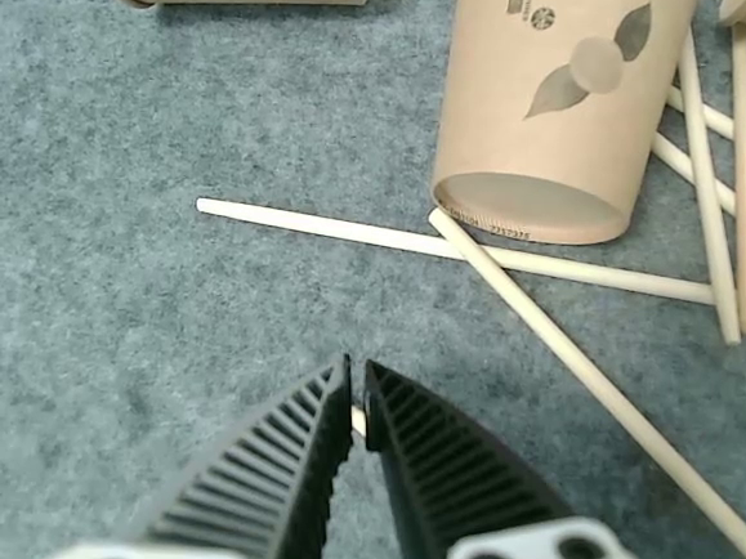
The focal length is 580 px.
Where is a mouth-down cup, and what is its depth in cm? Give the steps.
Position in the image: (567, 95)
Opposite edges: (446, 80), (661, 110)
Size in the image = √((661 - 446)² + (110 - 80)²) = 217 px
True size ≈ 5.2 cm
Depth = focal length · true size / size in the image = 580 · 5.2 / 217 = 13.9 cm
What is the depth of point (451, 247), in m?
0.171
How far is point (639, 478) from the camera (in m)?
0.149
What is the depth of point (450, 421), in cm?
10.4
